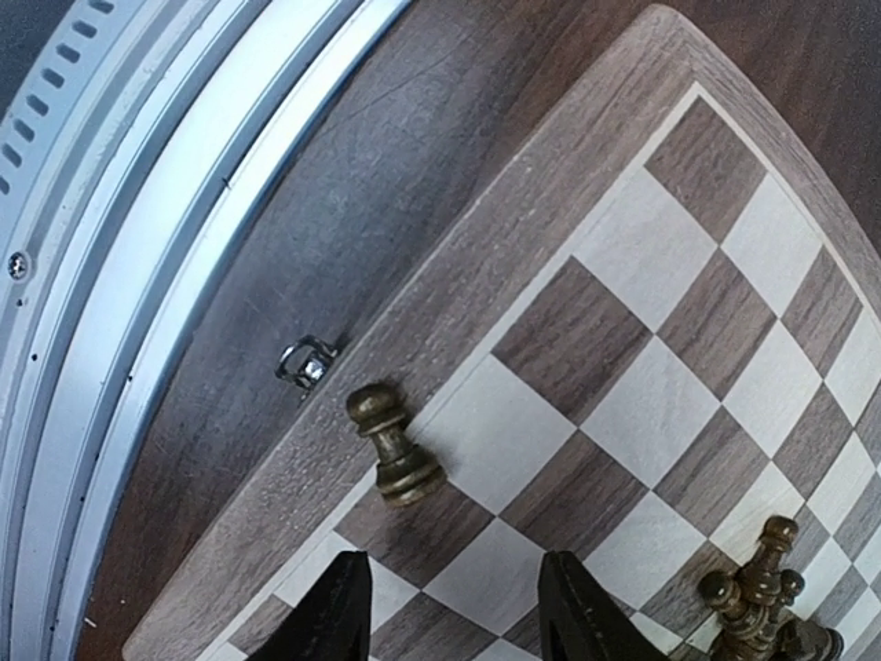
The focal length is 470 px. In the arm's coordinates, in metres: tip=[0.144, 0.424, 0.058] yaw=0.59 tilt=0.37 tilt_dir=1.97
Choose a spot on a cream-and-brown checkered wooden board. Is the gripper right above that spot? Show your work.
Cream-and-brown checkered wooden board: at (675, 391)
Going straight down, the gripper lands at: (448, 535)
Offset right in the picture: about 0.060 m
Offset up in the picture: about 0.036 m
Picture right, in the arm's axes = (cos(yaw), sin(yaw)) = (cos(0.59), sin(0.59)) = (0.831, 0.556)
Picture up, in the arm's axes = (-sin(yaw), cos(yaw)) = (-0.556, 0.831)
Move = offset right * picture right + offset up * picture up = 0.060 * (0.831, 0.556) + 0.036 * (-0.556, 0.831) = (0.030, 0.063) m
Goal = tip + move = (0.144, 0.424) + (0.030, 0.063) = (0.174, 0.487) m
Distance to move = sqrt(0.030^2 + 0.063^2) = 0.070 m
Lined up (within 0.02 m)? 0.070 >= 0.02, so no
